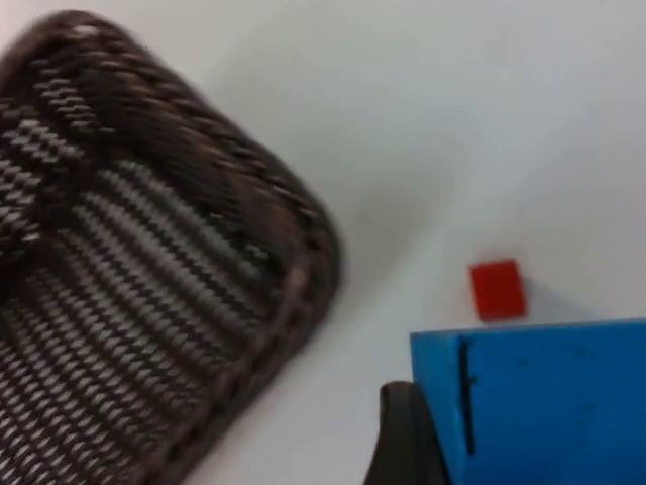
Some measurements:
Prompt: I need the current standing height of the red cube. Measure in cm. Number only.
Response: 2.2

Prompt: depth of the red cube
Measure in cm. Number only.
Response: 37.8

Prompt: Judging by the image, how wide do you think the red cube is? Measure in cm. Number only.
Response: 3.0

